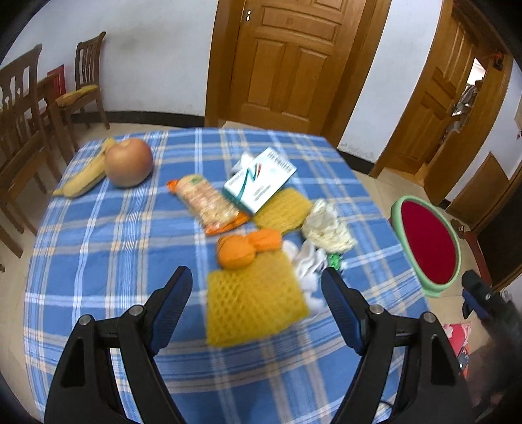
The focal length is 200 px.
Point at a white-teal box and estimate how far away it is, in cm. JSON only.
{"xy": [259, 184], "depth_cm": 23.2}
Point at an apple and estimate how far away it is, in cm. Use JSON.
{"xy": [129, 166], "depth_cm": 20.8}
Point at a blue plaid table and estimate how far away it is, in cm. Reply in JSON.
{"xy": [114, 248], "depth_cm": 18.2}
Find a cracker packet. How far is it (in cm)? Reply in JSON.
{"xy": [207, 202], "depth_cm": 22.4}
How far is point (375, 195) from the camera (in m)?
1.272
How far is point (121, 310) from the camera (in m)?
0.145
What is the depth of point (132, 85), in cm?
108.0
